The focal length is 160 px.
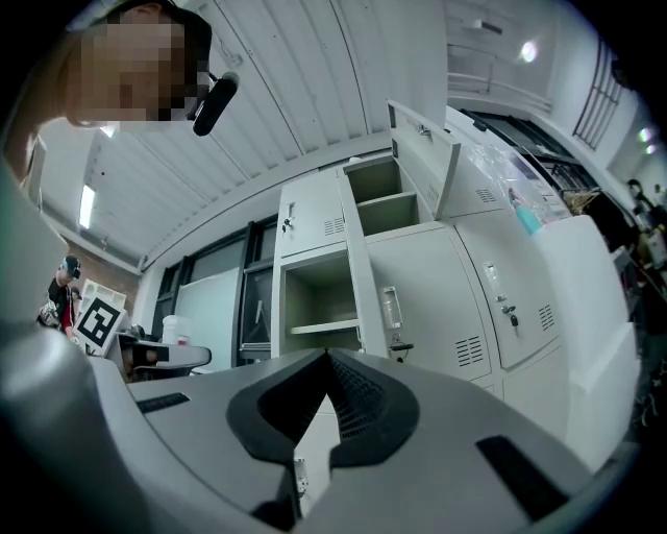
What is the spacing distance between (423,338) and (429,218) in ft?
1.252

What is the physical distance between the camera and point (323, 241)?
52.7 cm

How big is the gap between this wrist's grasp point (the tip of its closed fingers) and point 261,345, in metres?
1.335

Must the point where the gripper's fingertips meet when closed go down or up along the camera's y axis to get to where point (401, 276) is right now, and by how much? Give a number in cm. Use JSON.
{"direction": "up", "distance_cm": 4.0}

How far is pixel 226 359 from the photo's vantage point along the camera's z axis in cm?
135.1

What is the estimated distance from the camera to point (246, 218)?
1848 mm

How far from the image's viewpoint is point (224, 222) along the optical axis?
6.035 feet

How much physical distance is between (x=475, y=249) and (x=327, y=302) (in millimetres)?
713

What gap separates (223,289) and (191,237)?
1152 millimetres

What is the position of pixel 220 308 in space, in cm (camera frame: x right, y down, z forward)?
(-129.2, 42.8, 162.5)

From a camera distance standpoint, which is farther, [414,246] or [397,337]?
[414,246]

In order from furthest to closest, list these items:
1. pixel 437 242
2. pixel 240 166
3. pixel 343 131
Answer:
pixel 240 166, pixel 343 131, pixel 437 242

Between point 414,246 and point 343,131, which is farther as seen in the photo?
point 343,131

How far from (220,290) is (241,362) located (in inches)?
38.11

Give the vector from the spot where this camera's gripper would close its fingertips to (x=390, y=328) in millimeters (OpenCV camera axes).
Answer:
(156, 85, 256)

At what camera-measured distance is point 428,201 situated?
0.446 m

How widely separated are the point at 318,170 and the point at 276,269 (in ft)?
4.561

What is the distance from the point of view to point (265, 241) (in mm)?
1920

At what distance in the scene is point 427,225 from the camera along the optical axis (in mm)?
434

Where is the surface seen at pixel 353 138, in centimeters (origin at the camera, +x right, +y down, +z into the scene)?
(25.3, -141.8, 137.0)

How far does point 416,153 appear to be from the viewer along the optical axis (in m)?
0.403

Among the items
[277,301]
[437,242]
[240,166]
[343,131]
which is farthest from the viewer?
[240,166]

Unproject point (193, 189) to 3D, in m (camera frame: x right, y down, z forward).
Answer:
(-1.790, -1.085, 1.543)

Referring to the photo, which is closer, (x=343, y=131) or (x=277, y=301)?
(x=277, y=301)

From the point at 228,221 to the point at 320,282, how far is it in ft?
6.036

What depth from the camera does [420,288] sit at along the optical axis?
0.376m

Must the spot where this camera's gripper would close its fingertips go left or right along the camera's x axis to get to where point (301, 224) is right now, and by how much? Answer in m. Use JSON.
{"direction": "left", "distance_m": 0.102}
